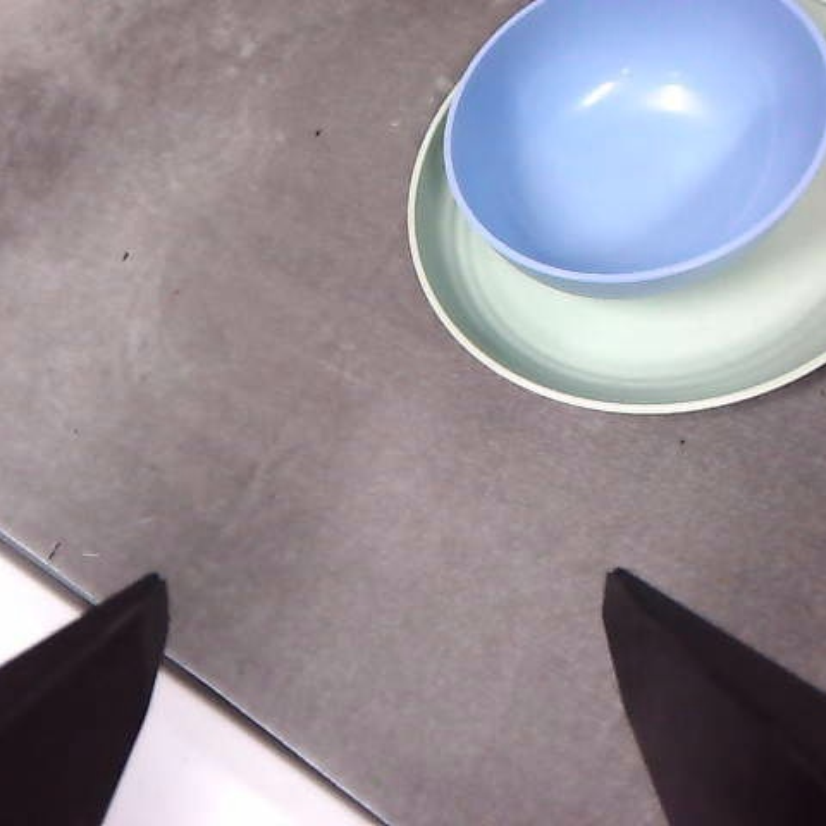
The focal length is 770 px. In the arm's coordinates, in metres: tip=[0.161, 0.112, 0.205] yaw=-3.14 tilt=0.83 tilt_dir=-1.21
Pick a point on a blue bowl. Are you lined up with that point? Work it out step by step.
Blue bowl: pixel (630, 138)
Spot straight below the gripper: (568, 676)
Gap right in the picture ≈ 0.047 m
Gap up in the picture ≈ 0.225 m
Picture right, in the arm's axes = (cos(yaw), sin(yaw)) = (cos(-3.14), sin(-3.14)) = (-1.000, -0.002)
Picture up, in the arm's axes = (-sin(yaw), cos(yaw)) = (0.002, -1.000)
Move = gap right × picture right + gap up × picture up = 0.047 × (-1.000, -0.002) + 0.225 × (0.002, -1.000) = (-0.047, -0.225) m
New position = tip + move = (0.161, 0.112) + (-0.047, -0.225) = (0.114, -0.113) m
Distance to move = √((-0.047)² + (-0.225)²) = 0.230 m
Lined up (within 0.02 m)? 0.230 ≥ 0.02, so no
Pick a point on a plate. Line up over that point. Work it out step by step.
Plate: pixel (721, 339)
Spot straight below the gripper: (568, 676)
Gap right in the picture ≈ 0.070 m
Gap up in the picture ≈ 0.123 m
Picture right, in the arm's axes = (cos(yaw), sin(yaw)) = (cos(-3.14), sin(-3.14)) = (-1.000, -0.002)
Picture up, in the arm's axes = (-sin(yaw), cos(yaw)) = (0.002, -1.000)
Move = gap right × picture right + gap up × picture up = 0.070 × (-1.000, -0.002) + 0.123 × (0.002, -1.000) = (-0.070, -0.123) m
New position = tip + move = (0.161, 0.112) + (-0.070, -0.123) = (0.091, -0.011) m
Distance to move = √((-0.070)² + (-0.123)²) = 0.142 m
Lined up already (within 0.02 m)? 0.142 ≥ 0.02, so no
